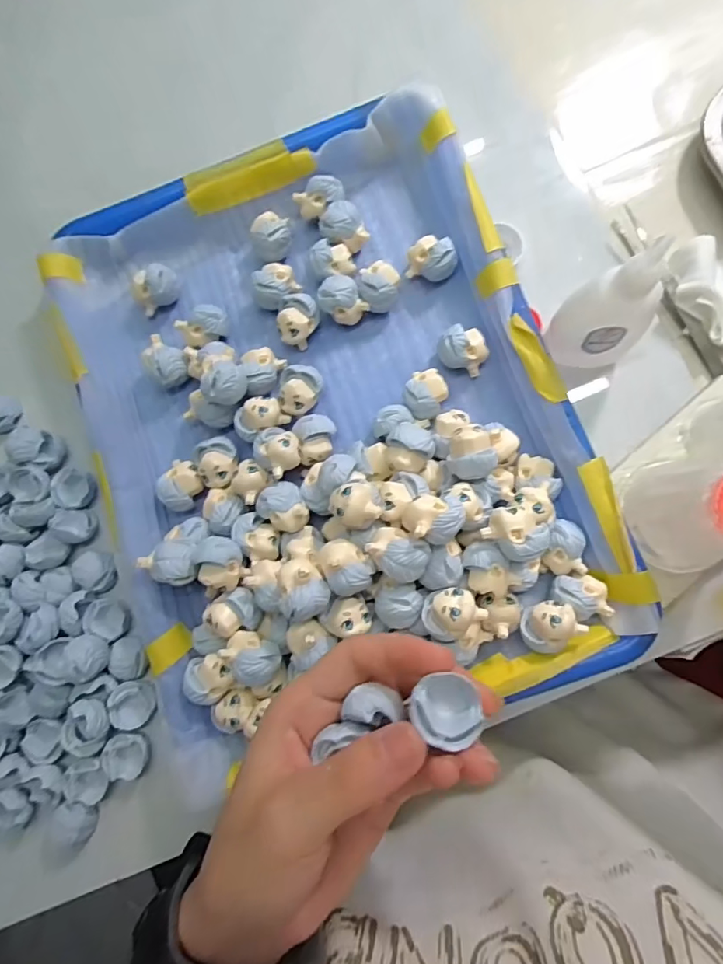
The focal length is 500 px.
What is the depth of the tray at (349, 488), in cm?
27.2
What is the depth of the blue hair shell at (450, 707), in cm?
16.9
